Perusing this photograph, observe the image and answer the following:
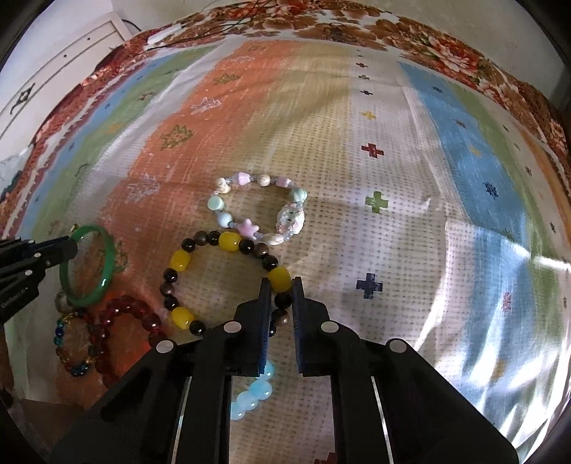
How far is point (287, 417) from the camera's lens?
8.9 cm

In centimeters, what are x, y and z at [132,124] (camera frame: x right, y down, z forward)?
(-20.5, -14.8, 21.6)

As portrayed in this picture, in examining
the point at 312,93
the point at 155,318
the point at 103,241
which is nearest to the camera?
the point at 155,318

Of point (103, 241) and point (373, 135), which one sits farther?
point (373, 135)

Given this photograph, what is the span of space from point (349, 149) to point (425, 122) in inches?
4.99

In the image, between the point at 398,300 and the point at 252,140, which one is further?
the point at 252,140

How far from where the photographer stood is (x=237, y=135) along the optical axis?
0.182 meters

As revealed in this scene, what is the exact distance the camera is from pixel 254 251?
13.1 centimetres

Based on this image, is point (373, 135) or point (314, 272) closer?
point (314, 272)

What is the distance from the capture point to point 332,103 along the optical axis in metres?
0.201

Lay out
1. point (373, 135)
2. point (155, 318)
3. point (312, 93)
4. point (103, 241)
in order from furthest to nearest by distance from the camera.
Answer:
1. point (312, 93)
2. point (373, 135)
3. point (103, 241)
4. point (155, 318)

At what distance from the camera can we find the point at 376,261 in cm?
12.4

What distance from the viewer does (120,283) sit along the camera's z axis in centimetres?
12.6

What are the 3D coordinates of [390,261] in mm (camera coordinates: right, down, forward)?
(65, 17, 123)

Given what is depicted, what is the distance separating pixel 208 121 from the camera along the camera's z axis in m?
0.198

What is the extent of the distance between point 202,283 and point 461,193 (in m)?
0.216

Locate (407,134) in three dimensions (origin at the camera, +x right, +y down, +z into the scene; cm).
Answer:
(12.3, -10.0, 17.9)

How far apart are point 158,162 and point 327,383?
22.1 centimetres

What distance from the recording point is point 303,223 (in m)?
0.138

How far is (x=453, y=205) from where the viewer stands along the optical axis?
0.137 meters

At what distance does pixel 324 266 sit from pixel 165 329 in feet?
0.348

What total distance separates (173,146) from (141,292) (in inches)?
5.53

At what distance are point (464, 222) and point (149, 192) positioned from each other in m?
0.259
